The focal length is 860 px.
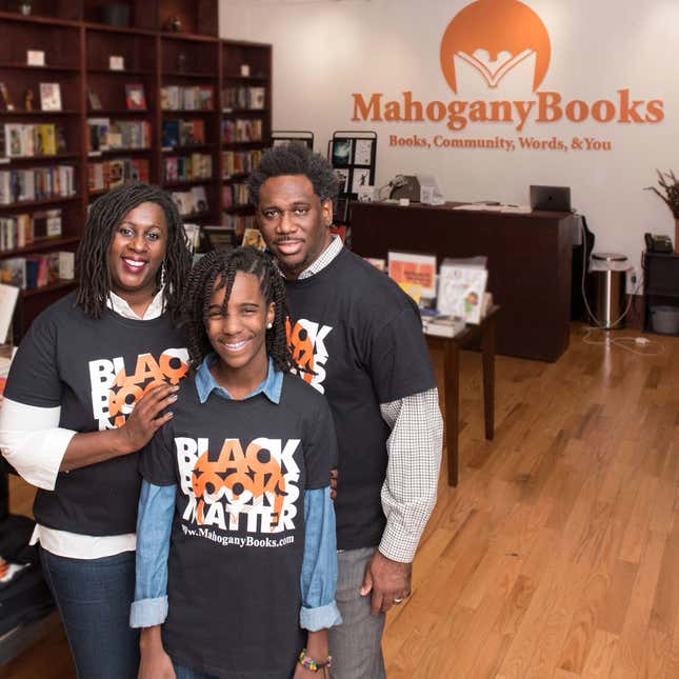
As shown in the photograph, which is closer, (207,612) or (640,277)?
(207,612)

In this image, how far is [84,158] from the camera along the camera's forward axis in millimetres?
7414

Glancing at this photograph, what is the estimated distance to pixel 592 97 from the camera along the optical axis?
7.85 metres

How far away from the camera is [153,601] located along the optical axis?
1655 millimetres

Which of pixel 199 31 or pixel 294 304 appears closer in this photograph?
pixel 294 304

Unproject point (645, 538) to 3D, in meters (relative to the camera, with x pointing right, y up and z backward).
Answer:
(1.35, -0.87, -3.77)

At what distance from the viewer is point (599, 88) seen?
25.6ft

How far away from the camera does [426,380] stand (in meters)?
1.72

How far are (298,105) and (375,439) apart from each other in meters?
8.17

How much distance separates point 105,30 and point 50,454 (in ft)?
22.3

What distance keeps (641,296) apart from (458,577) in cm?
515

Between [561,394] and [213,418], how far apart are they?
453 cm

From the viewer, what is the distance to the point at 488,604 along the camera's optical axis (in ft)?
10.6

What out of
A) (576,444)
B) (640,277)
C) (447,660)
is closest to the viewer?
(447,660)

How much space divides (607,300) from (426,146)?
2.46 meters

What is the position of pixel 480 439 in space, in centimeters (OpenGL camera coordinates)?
(82, -58, -496)

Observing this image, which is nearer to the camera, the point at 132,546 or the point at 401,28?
the point at 132,546

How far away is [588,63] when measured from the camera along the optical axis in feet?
25.7

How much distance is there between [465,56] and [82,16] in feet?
11.7

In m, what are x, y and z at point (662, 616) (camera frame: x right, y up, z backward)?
(1.19, -1.02, -3.15)

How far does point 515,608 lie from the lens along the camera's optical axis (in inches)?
126

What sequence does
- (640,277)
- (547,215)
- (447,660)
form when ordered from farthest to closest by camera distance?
(640,277)
(547,215)
(447,660)

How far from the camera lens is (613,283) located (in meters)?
7.52
